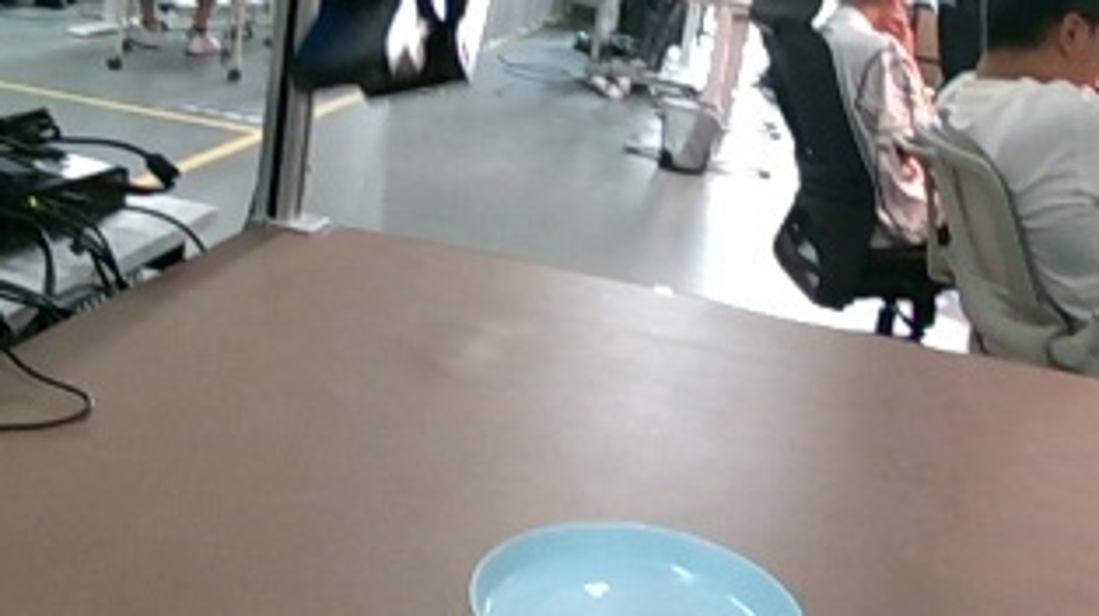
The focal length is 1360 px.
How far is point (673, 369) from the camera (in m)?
1.208
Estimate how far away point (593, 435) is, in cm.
103.0
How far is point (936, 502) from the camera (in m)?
1.016
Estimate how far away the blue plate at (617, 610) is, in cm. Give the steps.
Physical size ≈ 18.0 cm
Edges: (474, 613), (792, 600)
Apparent size = √((792 − 474)² + (613 − 600)²) = 318 px
Depth = focal length × physical size / apparent size = 1360 × 18.0 / 318 = 77.0 cm
